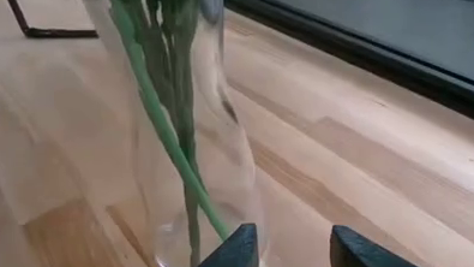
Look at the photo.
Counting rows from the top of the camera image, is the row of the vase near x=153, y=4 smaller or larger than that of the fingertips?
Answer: smaller
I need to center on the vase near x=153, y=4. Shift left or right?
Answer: left
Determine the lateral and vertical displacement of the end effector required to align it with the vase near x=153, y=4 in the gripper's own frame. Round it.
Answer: left by 4 centimetres, up by 6 centimetres
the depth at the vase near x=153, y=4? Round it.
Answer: 11 centimetres
